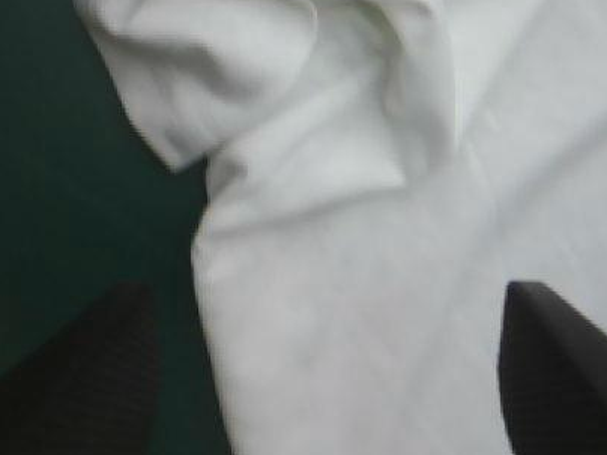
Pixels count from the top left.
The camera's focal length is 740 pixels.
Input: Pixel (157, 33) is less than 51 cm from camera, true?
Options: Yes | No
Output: Yes
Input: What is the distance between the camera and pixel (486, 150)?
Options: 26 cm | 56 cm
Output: 26 cm
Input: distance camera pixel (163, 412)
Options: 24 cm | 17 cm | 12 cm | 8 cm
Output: 24 cm
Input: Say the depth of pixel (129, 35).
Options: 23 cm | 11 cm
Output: 23 cm
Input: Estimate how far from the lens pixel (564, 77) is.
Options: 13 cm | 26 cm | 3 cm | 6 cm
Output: 26 cm
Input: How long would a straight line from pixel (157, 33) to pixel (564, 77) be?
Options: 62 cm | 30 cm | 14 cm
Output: 14 cm
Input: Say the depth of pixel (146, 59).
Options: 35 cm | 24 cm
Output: 24 cm
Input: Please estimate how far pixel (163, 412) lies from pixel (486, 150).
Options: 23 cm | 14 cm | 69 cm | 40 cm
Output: 14 cm
